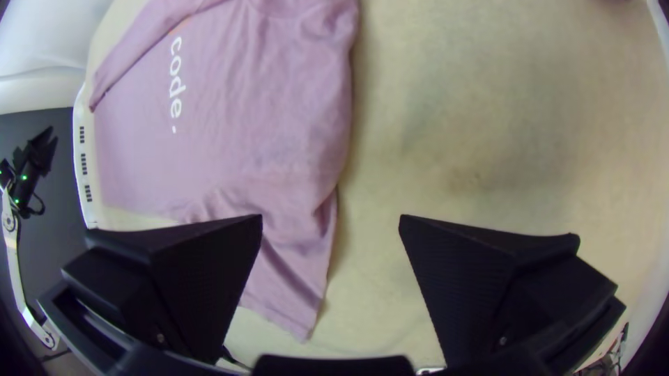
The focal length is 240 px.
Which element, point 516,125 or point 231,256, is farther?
point 516,125

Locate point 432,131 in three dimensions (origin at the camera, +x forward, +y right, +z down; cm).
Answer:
(12.9, 5.6, -1.6)

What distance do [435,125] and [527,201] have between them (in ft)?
0.258

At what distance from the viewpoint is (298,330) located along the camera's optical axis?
18.7cm

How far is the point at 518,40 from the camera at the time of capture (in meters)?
0.100

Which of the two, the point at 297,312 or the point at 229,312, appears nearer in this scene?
the point at 229,312

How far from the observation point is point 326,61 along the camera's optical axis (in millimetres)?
144

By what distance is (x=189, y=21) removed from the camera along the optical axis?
185 millimetres

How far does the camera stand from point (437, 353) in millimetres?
143

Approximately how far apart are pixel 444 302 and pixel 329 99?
0.126 m

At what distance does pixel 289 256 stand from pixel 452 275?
13.8 cm

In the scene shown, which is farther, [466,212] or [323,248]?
[323,248]

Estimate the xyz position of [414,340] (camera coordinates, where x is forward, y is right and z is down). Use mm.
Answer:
(148, 66, 151)

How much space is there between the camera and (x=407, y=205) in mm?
139

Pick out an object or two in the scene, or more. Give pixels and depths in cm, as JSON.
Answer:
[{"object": "shirt", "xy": [265, 131], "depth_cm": 16.6}]

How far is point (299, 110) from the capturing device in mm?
155

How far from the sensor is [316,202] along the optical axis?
0.159 metres

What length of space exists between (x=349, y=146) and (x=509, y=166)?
0.329 ft
